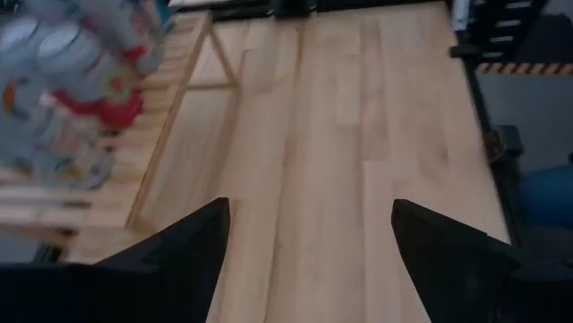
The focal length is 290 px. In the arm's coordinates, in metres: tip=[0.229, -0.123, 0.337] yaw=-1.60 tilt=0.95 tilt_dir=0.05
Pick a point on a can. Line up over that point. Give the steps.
Can: pixel (88, 74)
Going straight down, the gripper lands at: (326, 318)
Offset right in the image ≈ -0.249 m
Offset up in the image ≈ 0.220 m
Image right, in the arm's axes = (cos(yaw), sin(yaw)) = (cos(-1.60), sin(-1.60)) = (-0.029, -1.000)
Image up, in the arm's axes = (-sin(yaw), cos(yaw)) = (1.000, -0.029)
Move = offset right * image right + offset up * image up = -0.249 * (-0.029, -1.000) + 0.220 * (1.000, -0.029) = (0.227, 0.243) m
Goal = tip + move = (0.229, -0.123) + (0.227, 0.243) = (0.456, 0.120) m
Length of the move = sqrt(0.227^2 + 0.243^2) = 0.333 m
Lined up before the move (within 0.02 m)? 0.333 >= 0.02, so no
